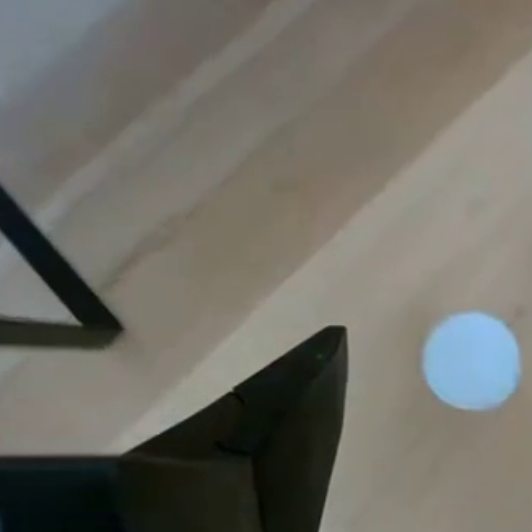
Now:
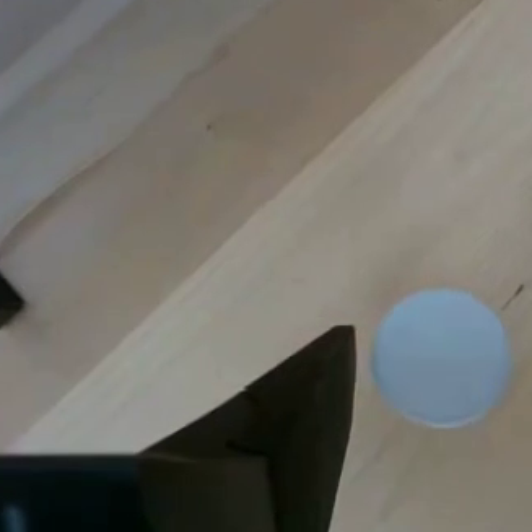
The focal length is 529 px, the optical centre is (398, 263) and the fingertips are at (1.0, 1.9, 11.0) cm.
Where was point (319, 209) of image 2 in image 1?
[363, 251]
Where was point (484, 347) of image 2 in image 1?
[501, 356]
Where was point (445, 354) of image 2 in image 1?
[476, 358]
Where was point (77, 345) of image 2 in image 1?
[167, 361]
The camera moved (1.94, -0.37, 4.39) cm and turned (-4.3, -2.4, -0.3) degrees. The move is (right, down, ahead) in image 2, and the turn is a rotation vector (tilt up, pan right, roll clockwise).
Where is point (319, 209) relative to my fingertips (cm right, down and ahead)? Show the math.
Match in image 1: (363, 251)
Lens distortion: small
Corrected for the turn = (363, 251) rotated by (4.3, 2.4, 0.3) degrees = (385, 211)
Parallax in x = 385 − 319 = 66 px
Pixels from centre = 385 − 398 = -13 px
Depth = (focal length × move right − pixels from centre × move ahead) / parallax = (529 × 1.94 − (-13) × 4.39) / 66 = (1026.26 − (-57.07)) / 66 = 1083.33 / 66 = 16.4 cm
Right of the camera = (x − centre x) × depth / focal length = (319 − 398) × 16.4 / 529 = -2.4 cm
Down from the camera = (y − centre y) × depth / focal length = (209 − 263) × 16.4 / 529 = -1.7 cm
From the fingertips = (right, down, depth) − fingertips = (-2.4, -1.7, 16.4) − (1.0, 1.9, 11.0) = (-3.4, -3.6, 5.4) cm
Between the fingers? no
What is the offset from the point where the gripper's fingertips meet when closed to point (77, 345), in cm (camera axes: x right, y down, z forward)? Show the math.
Match in image 1: (167, 361)
Lens distortion: small
Corrected for the turn = (167, 361) rotated by (4.3, 2.4, 0.3) degrees = (195, 318)
Parallax in x = 195 − 77 = 118 px
Pixels from centre = 195 − 398 = -203 px
Depth = (focal length × move right − pixels from centre × move ahead) / parallax = (529 × 1.94 − (-203) × 4.39) / 118 = (1026.26 − (-891.17)) / 118 = 1917.43 / 118 = 16.2 cm
Right of the camera = (x − centre x) × depth / focal length = (77 − 398) × 16.2 / 529 = -9.8 cm
Down from the camera = (y − centre y) × depth / focal length = (345 − 263) × 16.2 / 529 = 2.5 cm
From the fingertips = (right, down, depth) − fingertips = (-9.8, 2.5, 16.2) − (1.0, 1.9, 11.0) = (-10.8, 0.6, 5.2) cm
Between the fingers? no
